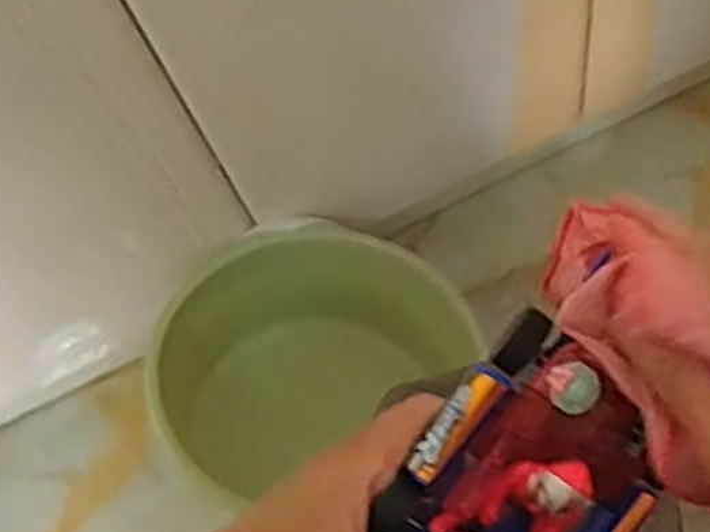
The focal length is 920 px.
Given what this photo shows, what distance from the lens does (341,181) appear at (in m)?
0.941

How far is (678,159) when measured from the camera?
107.8cm

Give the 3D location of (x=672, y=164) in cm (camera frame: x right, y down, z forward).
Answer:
(38.2, -12.2, 107.5)

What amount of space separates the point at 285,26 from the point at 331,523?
54.7 cm

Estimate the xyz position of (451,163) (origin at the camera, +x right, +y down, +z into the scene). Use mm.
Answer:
(107, -111, 1007)

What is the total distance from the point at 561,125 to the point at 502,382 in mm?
785

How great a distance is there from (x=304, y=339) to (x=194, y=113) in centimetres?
28.9

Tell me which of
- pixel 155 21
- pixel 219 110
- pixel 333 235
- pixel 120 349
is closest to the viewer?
pixel 155 21

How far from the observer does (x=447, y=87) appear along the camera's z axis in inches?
34.97

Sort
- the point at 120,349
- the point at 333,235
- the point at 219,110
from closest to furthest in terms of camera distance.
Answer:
1. the point at 219,110
2. the point at 333,235
3. the point at 120,349

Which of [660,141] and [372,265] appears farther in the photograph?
[660,141]

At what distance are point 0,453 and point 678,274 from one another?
38.65 inches

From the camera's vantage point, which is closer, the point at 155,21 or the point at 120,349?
the point at 155,21

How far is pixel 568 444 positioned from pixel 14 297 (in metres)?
0.823

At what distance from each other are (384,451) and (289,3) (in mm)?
522

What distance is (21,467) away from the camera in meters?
1.089

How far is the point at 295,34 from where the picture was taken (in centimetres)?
77.3

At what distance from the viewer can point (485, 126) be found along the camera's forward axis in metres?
0.972

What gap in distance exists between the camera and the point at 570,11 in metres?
0.866

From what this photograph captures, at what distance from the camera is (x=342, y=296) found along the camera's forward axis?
96.7 centimetres

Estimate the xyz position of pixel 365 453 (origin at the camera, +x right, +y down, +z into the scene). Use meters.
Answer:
(0.004, 0.062, 0.305)

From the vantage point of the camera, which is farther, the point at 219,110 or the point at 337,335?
the point at 337,335

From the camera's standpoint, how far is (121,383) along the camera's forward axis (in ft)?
3.620
